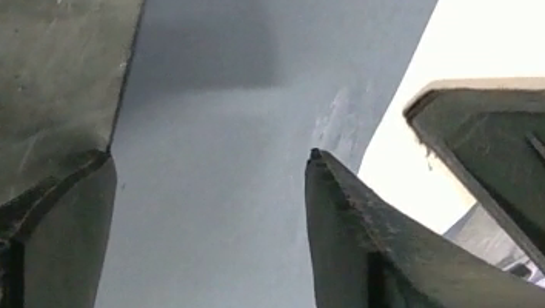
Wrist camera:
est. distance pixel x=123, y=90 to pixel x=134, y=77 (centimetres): 0.4
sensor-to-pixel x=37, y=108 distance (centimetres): 12.8
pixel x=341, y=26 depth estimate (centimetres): 18.2
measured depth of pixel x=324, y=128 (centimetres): 21.0
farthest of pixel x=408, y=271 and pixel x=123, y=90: pixel x=123, y=90
